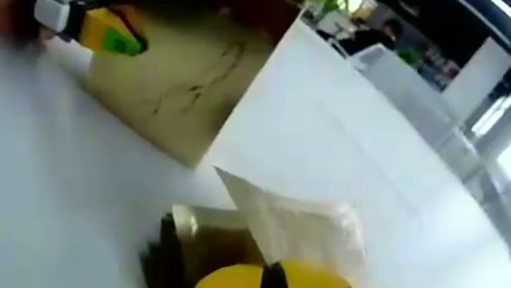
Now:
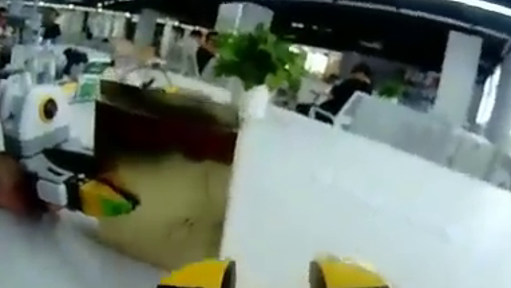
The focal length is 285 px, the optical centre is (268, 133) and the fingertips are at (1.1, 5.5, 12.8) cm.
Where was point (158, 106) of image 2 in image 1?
out of view
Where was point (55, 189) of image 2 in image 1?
[56, 9]
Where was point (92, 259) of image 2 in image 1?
[70, 103]
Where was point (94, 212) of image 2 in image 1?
[92, 43]
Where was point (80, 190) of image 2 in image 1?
[86, 15]
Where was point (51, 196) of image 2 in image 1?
[48, 17]
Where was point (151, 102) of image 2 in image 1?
out of view
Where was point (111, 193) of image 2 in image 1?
[121, 26]
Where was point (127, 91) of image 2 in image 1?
out of view
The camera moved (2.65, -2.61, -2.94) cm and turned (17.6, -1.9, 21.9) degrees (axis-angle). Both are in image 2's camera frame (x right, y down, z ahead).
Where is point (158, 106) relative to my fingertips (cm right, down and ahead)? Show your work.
In image 1: out of view, so can't triangulate
Depth ~ 20.8 cm
Right of the camera ~ -8.5 cm
Down from the camera ~ -2.0 cm
From the fingertips = (right, down, depth) - fingertips = (-8.5, -2.0, 20.8) - (1.1, 5.5, 12.8) = (-9.6, -7.5, 8.0) cm
Is that point where the fingertips would close? no
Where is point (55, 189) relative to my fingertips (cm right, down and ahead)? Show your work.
In image 1: (56, 9)
Lens distortion: too large to triangulate
Depth ~ 19.7 cm
Right of the camera ~ -19.0 cm
Down from the camera ~ 5.0 cm
From the fingertips = (right, down, depth) - fingertips = (-19.0, 5.0, 19.7) - (1.1, 5.5, 12.8) = (-20.1, -0.5, 6.9) cm
Is that point where the fingertips would close? no
